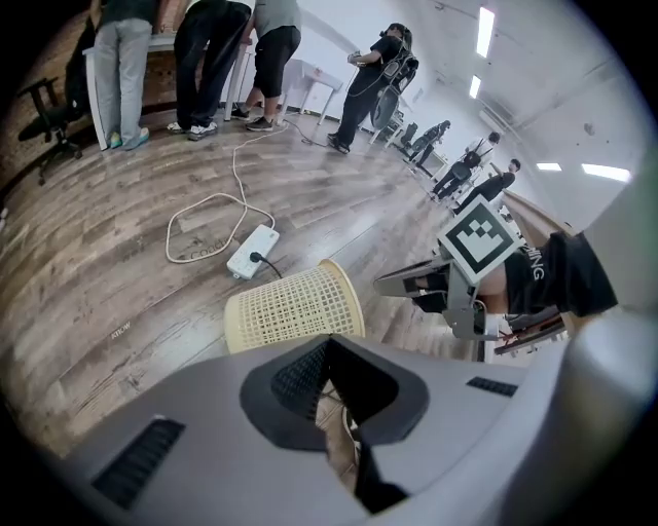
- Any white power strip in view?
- Yes
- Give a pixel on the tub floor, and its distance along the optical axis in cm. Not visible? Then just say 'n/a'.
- n/a
